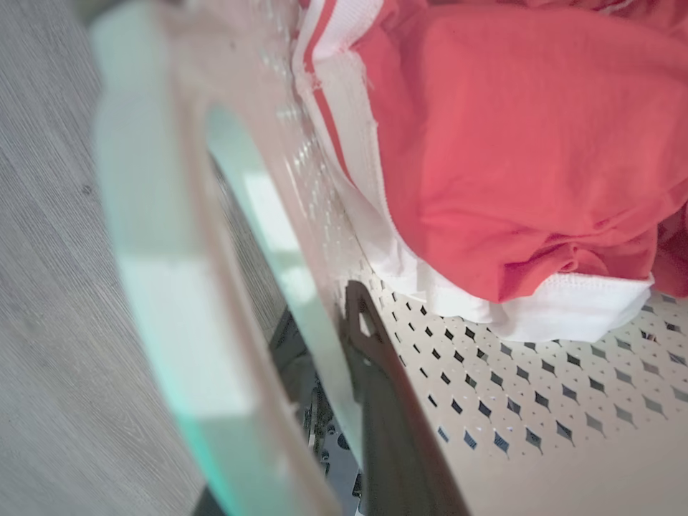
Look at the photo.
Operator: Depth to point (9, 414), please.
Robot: Estimated at 48.2 cm.
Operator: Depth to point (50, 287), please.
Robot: Estimated at 41.5 cm.
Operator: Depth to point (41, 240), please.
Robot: Estimated at 39.2 cm.
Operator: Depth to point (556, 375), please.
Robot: Estimated at 18.8 cm.
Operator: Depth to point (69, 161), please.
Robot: Estimated at 36.2 cm.
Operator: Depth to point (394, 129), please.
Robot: Estimated at 12.3 cm.
